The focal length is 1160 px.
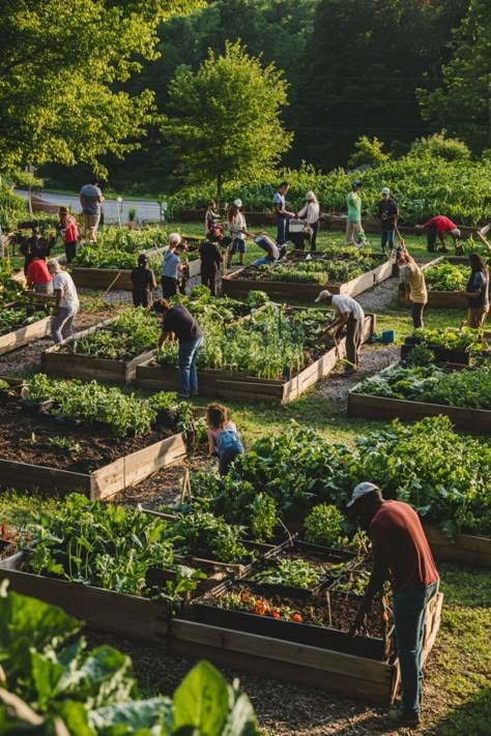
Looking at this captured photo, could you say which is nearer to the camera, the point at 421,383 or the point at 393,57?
the point at 421,383

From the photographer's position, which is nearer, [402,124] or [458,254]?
[458,254]

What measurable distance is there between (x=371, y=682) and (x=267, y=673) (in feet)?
2.49

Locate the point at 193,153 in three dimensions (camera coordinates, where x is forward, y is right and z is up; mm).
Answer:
(31703, -1433, 5873)

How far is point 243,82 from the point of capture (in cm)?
3200

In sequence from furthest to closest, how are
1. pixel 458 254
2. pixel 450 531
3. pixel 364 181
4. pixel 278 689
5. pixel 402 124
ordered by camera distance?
pixel 402 124, pixel 364 181, pixel 458 254, pixel 450 531, pixel 278 689

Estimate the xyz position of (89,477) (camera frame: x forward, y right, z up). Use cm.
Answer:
(1147, -154, -109)

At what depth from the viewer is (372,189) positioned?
2995 cm

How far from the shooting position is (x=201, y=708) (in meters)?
2.69

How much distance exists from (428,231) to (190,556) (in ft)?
53.6

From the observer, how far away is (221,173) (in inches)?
1243

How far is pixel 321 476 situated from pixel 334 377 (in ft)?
18.5

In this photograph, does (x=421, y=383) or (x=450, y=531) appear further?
(x=421, y=383)

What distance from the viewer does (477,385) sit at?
47.4 feet

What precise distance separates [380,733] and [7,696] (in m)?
5.45

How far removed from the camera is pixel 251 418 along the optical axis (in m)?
14.5

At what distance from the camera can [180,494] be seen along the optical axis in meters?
11.5

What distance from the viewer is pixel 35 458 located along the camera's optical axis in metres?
12.2

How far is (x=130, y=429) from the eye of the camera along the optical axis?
13.0 m

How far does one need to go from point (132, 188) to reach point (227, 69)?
110ft

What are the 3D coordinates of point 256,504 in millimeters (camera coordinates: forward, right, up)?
(10086, 95, -1191)

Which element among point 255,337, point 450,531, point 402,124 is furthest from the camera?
point 402,124

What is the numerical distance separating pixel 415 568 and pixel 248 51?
67692 mm
